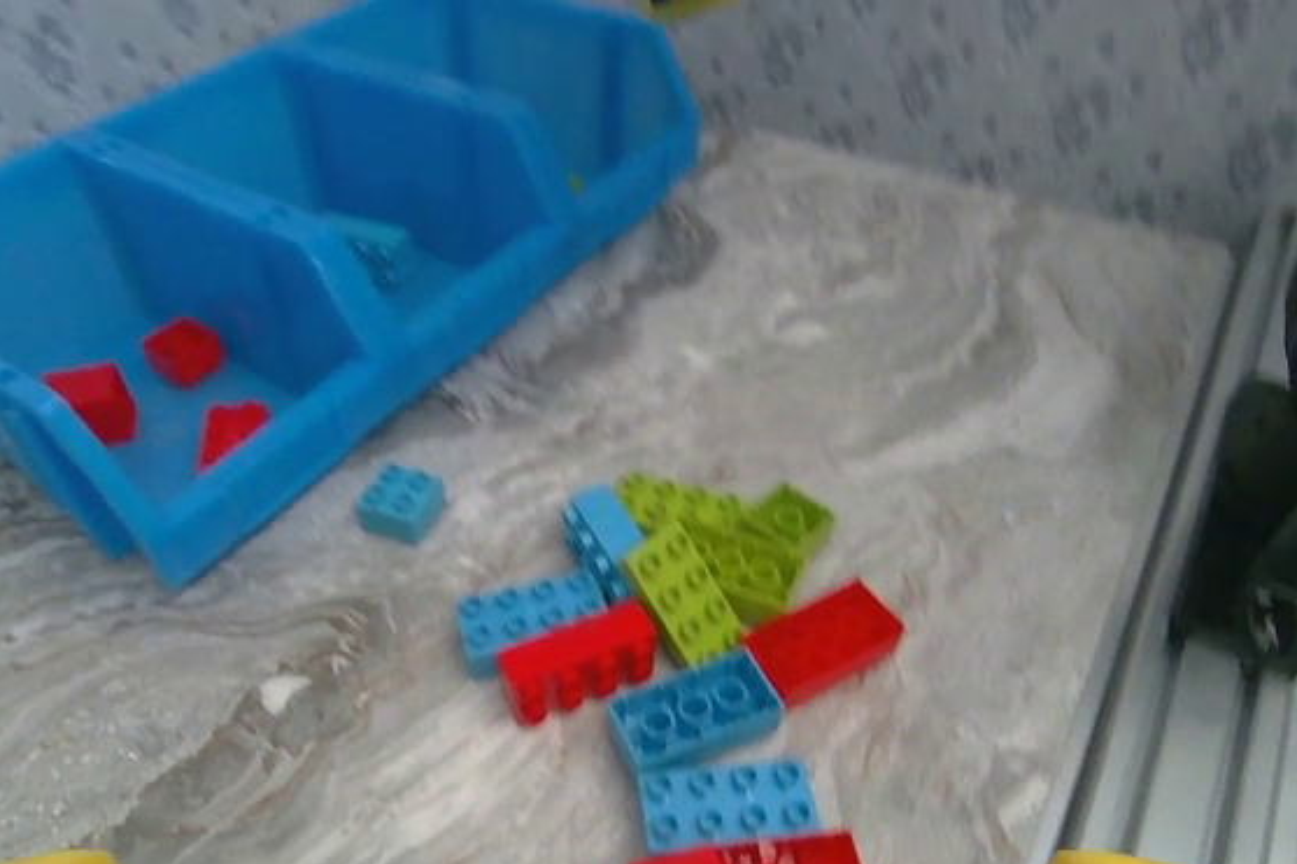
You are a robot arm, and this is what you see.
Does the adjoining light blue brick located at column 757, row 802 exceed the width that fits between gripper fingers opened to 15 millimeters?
Yep
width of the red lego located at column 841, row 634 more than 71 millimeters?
Nope
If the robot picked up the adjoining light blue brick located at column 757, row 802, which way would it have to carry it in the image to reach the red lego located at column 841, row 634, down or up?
up
